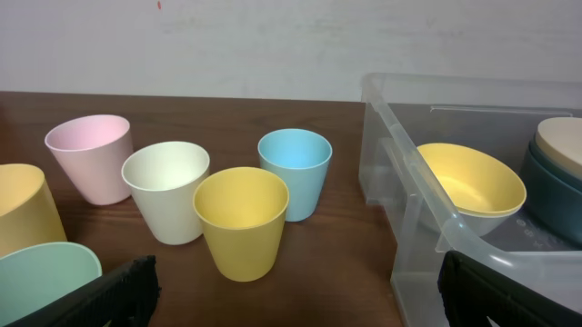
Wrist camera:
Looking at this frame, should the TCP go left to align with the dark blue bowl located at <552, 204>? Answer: no
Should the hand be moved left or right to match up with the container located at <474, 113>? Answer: Easy: right.
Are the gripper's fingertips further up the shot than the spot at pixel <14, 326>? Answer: Yes.
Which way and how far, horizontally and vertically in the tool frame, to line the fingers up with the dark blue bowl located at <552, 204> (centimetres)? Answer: The gripper should go 27.3cm to the right and 10.1cm down.
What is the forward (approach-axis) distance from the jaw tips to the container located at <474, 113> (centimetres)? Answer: Estimated 28.6cm.
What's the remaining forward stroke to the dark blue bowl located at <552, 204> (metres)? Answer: 0.187m more.
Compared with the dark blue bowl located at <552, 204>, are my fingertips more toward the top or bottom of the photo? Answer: The fingertips are nearer the bottom of the photo than the dark blue bowl located at <552, 204>.
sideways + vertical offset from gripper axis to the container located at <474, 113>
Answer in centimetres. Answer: In the tool frame, pointing the fingers straight at the container located at <474, 113> calls for a shift of 22.5cm to the right and 3.1cm down.
